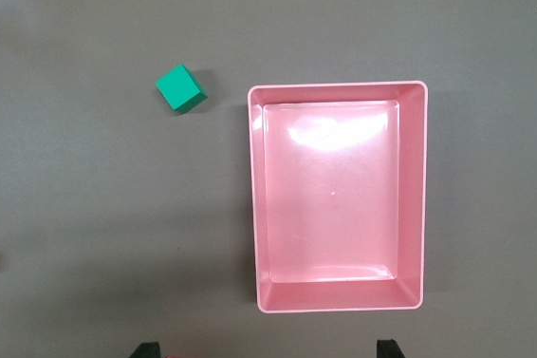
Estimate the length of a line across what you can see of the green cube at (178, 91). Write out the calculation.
Physical span ~ 5.4 cm
Endpoints: (166, 100), (195, 79)
Apparent span = sqrt((195 - 166)**2 + (100 - 79)**2) = 36 px
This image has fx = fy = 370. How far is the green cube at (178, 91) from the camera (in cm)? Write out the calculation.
Depth = focal length * physical span / apparent span = 370 * 5.4 / 36 = 55.5 cm
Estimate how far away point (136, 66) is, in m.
0.583
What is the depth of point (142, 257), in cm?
63.3
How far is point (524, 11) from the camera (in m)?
0.563
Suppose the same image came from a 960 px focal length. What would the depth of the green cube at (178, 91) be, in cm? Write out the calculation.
Depth = focal length * physical span / apparent span = 960 * 5.4 / 36 = 144.0 cm
